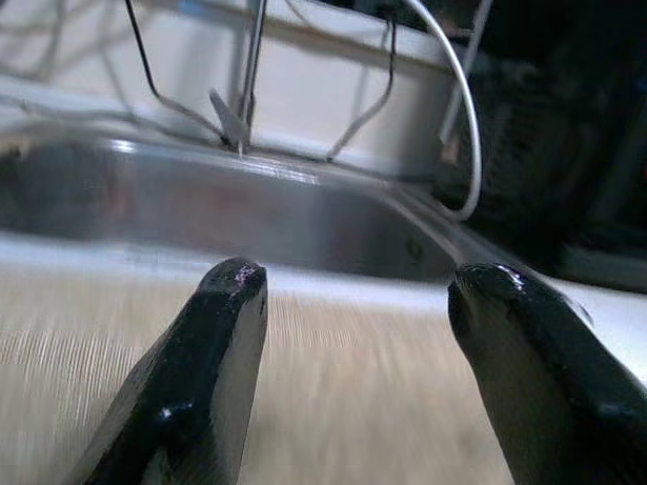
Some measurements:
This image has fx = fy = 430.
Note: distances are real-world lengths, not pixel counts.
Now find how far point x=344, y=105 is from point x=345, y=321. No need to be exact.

59 cm

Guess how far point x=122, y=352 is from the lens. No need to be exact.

19 cm

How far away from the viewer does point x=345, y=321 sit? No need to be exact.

24 cm

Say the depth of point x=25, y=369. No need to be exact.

18 cm

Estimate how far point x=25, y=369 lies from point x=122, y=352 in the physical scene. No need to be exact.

4 cm

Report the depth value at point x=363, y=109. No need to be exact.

77 cm

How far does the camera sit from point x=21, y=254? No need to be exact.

24 cm

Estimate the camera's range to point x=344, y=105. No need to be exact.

76 cm

